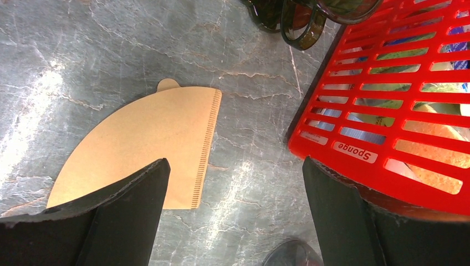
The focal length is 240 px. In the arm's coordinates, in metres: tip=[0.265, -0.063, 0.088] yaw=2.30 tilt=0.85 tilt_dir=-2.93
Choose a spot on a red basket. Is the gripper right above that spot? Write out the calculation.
Red basket: pixel (417, 25)
Going straight down, the gripper lands at: (193, 141)
Offset right in the image ≈ 0.159 m
Offset up in the image ≈ 0.099 m
Image right, in the arm's axes = (cos(yaw), sin(yaw)) = (cos(2.30), sin(2.30)) = (-0.666, 0.746)
Image up, in the arm's axes = (-sin(yaw), cos(yaw)) = (-0.746, -0.666)
Move = offset right × image right + offset up × image up = 0.159 × (-0.666, 0.746) + 0.099 × (-0.746, -0.666) = (-0.180, 0.053) m
Target = tip + move = (0.265, -0.063) + (-0.180, 0.053) = (0.085, -0.010) m
Length of the move = √((-0.180)² + 0.053²) = 0.188 m
Lined up (within 0.02 m)? 0.188 ≥ 0.02, so no
